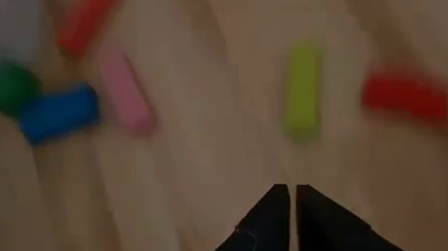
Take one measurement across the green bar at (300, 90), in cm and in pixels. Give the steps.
Actual size ≈ 2.7 cm
Endpoints: (283, 90), (319, 91)
Apparent size = sqrt((319 - 283)^2 + (91 - 90)^2) = 36 px
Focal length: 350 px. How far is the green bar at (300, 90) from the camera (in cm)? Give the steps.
Depth = focal length * actual size / apparent size = 350 * 2.7 / 36 = 26.3 cm
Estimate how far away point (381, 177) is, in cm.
25.1
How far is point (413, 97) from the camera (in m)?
0.26
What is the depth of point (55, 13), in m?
0.31
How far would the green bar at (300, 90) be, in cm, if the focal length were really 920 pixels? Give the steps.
Depth = focal length * actual size / apparent size = 920 * 2.7 / 36 = 69.0 cm
